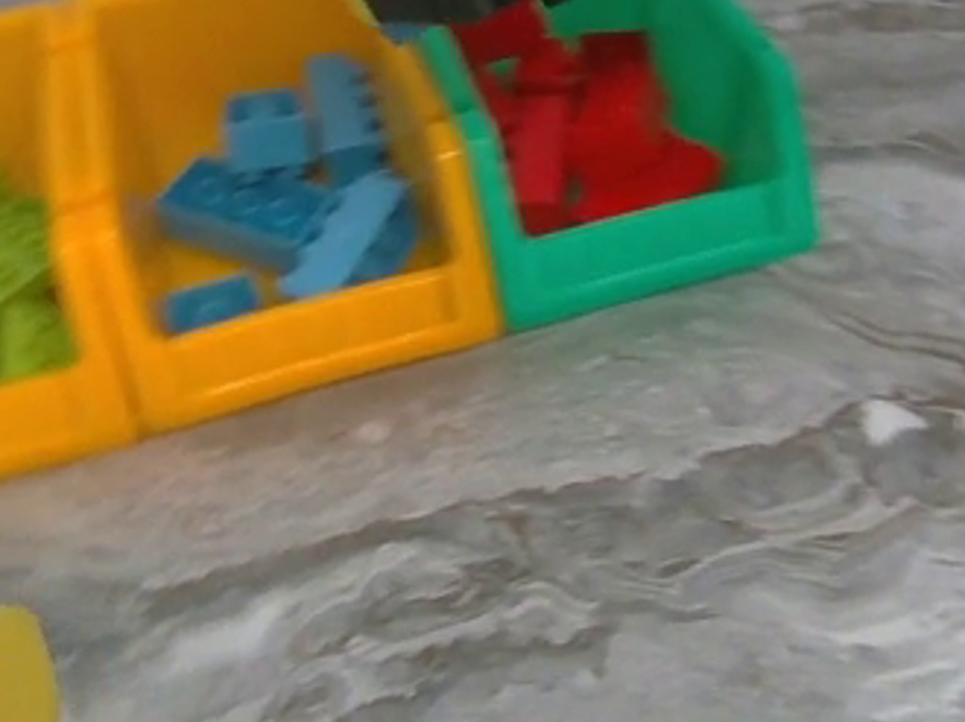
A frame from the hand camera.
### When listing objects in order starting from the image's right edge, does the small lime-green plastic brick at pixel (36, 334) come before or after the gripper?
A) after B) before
A

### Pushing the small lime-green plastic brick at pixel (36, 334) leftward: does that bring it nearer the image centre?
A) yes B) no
B

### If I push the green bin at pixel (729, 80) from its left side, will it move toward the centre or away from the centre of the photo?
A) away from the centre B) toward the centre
A

